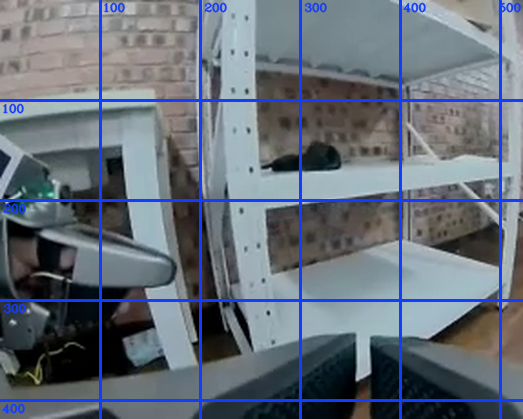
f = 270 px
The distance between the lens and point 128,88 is 36.3 inches.
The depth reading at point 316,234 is 46.6 inches.
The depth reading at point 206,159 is 38.4 inches.
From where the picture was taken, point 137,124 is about 16.8 inches away.
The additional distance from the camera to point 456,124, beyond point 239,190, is 36.8 inches.
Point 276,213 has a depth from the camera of 44.3 inches.
